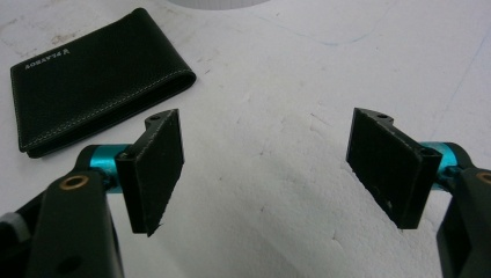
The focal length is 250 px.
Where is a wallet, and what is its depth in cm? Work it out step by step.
Location: (96, 80)
Edge pixels: (16, 117), (172, 45)
Apparent span = sqrt((172 - 16)^2 + (117 - 45)^2) = 172 px
Real span ≈ 11.2 cm
Distance from the camera = focal length * real span / apparent span = 250 * 11.2 / 172 = 16.3 cm
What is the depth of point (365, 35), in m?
0.197
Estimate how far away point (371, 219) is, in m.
0.125
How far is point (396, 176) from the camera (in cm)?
7.9
